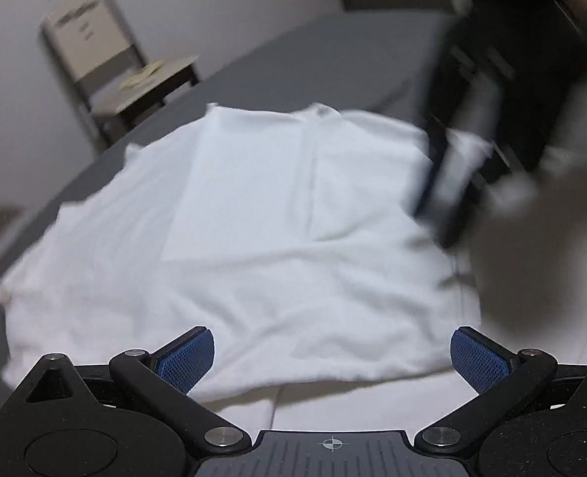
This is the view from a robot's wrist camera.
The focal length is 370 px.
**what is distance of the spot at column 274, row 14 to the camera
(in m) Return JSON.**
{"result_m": 1.985}

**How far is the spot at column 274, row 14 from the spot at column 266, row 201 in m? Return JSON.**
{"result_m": 2.112}

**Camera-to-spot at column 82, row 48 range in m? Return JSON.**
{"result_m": 1.291}

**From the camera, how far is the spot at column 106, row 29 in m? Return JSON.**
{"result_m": 1.332}

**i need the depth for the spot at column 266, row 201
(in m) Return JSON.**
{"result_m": 0.363}

